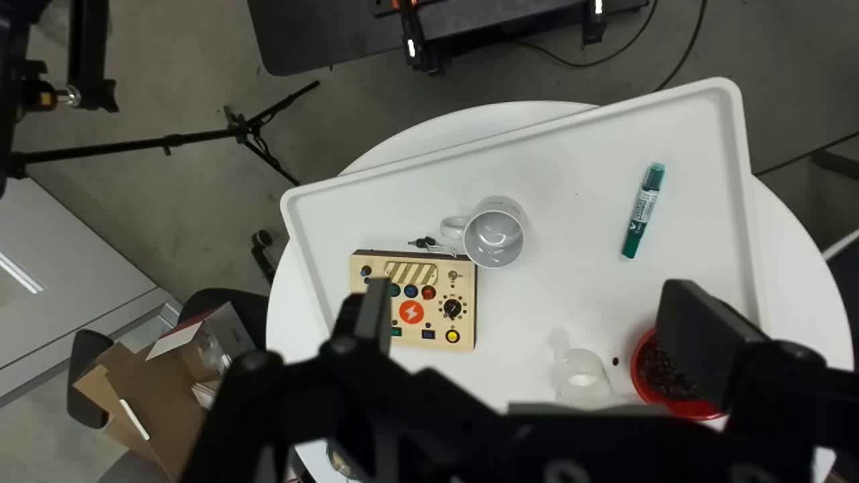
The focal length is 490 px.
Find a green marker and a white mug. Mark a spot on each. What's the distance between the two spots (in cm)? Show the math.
Green marker: pixel (643, 211), depth ≈ 67.9 cm
White mug: pixel (496, 232), depth ≈ 73.1 cm
Offset across the image ≈ 19.8 cm
Depth offset = 73.1 - 67.9 = 5.2 cm
Total distance = √(offset across the image² + depth offset²) = √(19.8² + 5.2²) = 20.5 cm
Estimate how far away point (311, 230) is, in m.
0.811
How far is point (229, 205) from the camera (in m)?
1.731
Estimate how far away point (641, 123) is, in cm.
66.0
